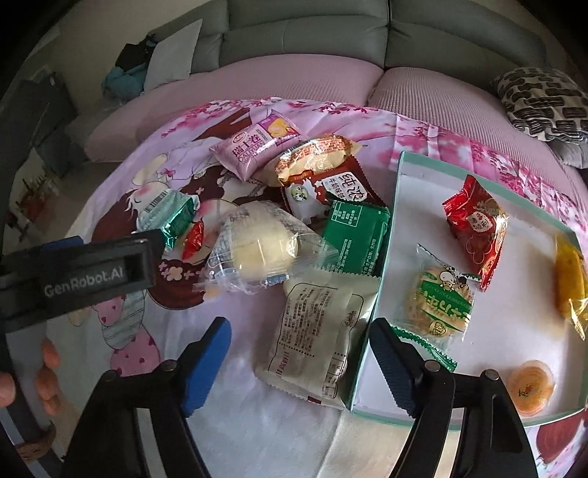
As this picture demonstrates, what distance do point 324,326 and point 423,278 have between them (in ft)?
0.249

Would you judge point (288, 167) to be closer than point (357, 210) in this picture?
No

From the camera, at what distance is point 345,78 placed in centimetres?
44.5

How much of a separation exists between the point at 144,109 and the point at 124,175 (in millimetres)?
658

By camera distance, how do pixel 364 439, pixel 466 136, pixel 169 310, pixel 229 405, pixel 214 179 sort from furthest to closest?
pixel 466 136, pixel 214 179, pixel 169 310, pixel 229 405, pixel 364 439

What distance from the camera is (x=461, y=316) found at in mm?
119

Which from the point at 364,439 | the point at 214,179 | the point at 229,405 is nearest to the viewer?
the point at 364,439

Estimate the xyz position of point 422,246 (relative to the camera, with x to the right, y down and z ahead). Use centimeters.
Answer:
(10.4, -1.1, 17.0)

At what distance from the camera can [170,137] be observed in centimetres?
31.4

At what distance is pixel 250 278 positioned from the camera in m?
0.134

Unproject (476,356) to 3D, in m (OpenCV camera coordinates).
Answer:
(0.135, 0.074, 0.120)

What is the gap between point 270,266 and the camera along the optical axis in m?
0.133

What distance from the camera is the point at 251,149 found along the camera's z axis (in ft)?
0.721

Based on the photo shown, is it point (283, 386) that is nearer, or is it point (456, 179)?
point (283, 386)

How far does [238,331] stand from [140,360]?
0.332 feet

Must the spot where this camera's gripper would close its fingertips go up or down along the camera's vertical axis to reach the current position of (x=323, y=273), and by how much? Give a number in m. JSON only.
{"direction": "up", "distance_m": 0.028}

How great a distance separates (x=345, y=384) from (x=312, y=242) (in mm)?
88

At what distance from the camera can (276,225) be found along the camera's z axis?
0.443 ft

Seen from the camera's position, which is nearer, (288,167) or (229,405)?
(229,405)

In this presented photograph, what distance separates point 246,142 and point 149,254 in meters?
0.190

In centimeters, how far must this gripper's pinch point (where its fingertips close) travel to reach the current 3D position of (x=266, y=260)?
4.1

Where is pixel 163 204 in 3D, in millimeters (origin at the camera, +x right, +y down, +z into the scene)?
(-142, -58, 203)

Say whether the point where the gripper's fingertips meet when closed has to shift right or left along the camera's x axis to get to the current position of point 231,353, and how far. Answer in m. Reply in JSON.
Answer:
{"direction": "left", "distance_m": 0.050}

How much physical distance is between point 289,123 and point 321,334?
9.53 inches

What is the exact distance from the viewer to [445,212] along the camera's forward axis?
0.136m

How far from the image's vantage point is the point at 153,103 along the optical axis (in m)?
0.609

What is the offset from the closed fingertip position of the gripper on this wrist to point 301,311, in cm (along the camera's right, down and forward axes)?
(0.1, -0.5, 0.5)
